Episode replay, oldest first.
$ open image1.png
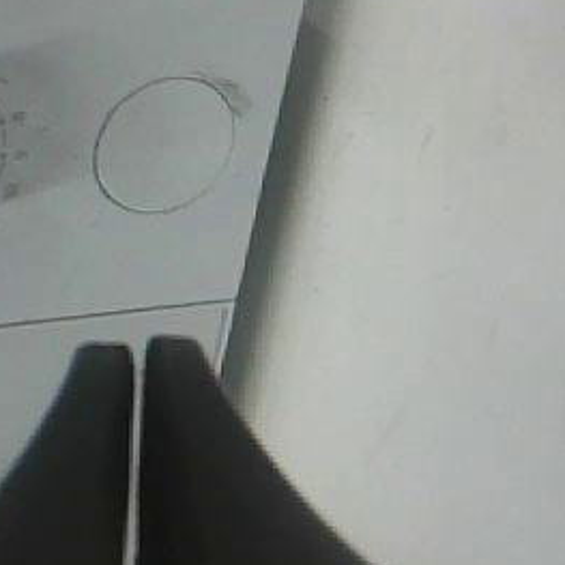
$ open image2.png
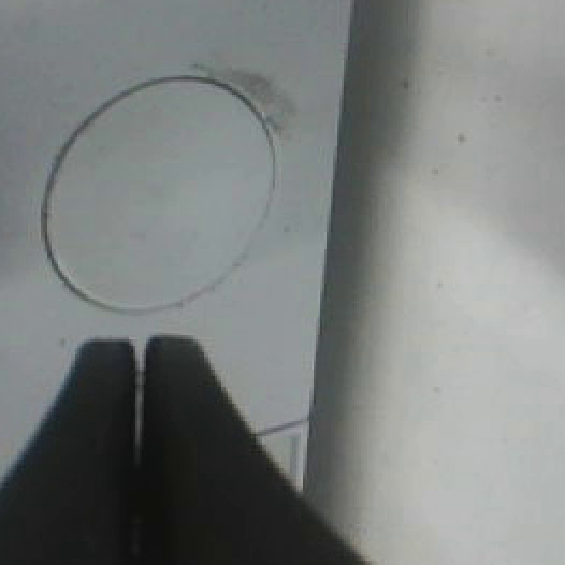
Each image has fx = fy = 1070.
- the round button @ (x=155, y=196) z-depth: 14.8 cm.
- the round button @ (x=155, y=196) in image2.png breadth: 3.6 cm.
